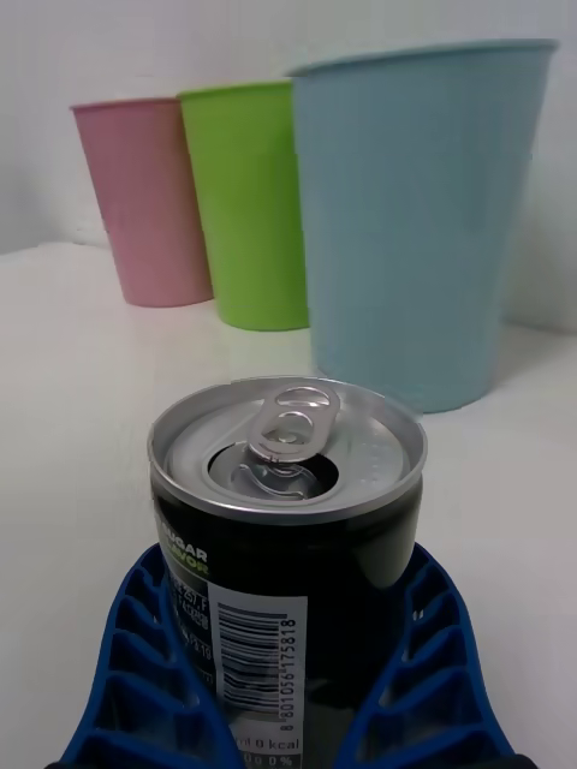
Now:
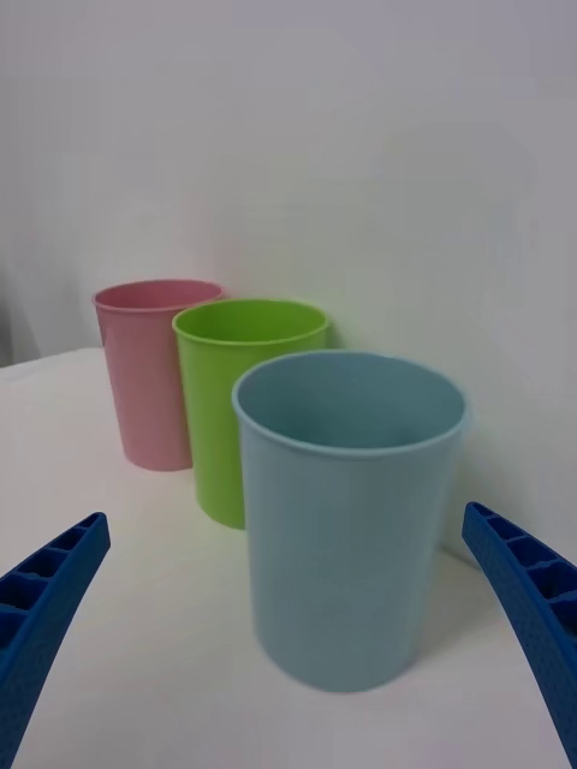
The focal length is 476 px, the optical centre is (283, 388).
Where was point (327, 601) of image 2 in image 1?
[415, 290]
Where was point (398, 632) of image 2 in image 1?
[482, 334]
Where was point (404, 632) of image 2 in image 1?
[486, 337]
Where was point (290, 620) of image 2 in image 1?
[370, 337]
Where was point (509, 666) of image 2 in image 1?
out of view
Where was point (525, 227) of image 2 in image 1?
out of view
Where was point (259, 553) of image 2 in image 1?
[328, 266]
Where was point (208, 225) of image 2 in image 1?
[182, 27]
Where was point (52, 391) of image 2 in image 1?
[23, 276]
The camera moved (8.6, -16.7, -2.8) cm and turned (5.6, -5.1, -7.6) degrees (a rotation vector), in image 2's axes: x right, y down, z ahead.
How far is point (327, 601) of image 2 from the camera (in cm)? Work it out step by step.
In image 1: (415, 290)
Lens distortion: small
Corrected for the turn = (415, 290) rotated by (-5.6, 5.1, 7.6) degrees = (469, 357)
Disparity in y = 357 − 601 = -244 px
Pixels from centre = 357 − 388 = -31 px
Depth = (focal length × move down − pixels from centre × move ahead) / disparity = (476 × (-16.7) − (-31) × (-2.8)) / (-244) = (-7949.2 − 86.8) / (-244) = -8036 / (-244) = 32.9 cm
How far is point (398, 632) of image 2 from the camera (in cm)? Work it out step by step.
In image 1: (482, 334)
Lens distortion: small
Corrected for the turn = (482, 334) rotated by (-5.6, 5.1, 7.6) degrees = (535, 410)
Disparity in y = 410 − 632 = -222 px
Pixels from centre = 410 − 388 = 22 px
Depth = (focal length × move down − pixels from centre × move ahead) / disparity = (476 × (-16.7) − 22 × (-2.8)) / (-222) = (-7949.2 − (-61.6)) / (-222) = -7887.6 / (-222) = 35.5 cm
